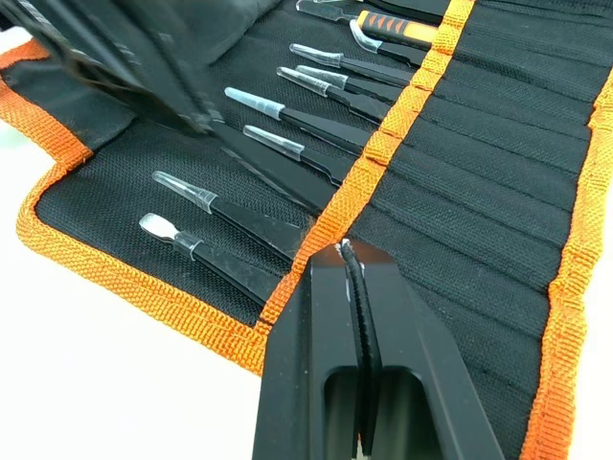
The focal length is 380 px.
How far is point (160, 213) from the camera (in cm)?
12.7
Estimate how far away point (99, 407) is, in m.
0.098
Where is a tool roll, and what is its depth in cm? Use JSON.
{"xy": [496, 181], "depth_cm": 13.0}
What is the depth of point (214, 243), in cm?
12.1
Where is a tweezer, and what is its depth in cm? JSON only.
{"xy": [362, 105], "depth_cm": 14.9}
